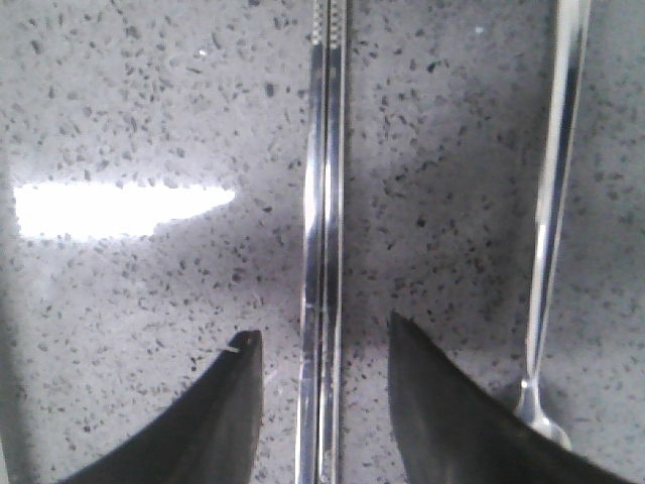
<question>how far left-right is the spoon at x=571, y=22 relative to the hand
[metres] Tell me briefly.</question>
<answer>Roughly 0.062 m to the right for the spoon at x=571, y=22.</answer>
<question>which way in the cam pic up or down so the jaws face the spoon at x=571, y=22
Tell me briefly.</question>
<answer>It has to go up to point at the spoon at x=571, y=22.</answer>
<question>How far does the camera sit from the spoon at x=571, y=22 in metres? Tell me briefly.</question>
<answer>Looks like 0.129 m.</answer>
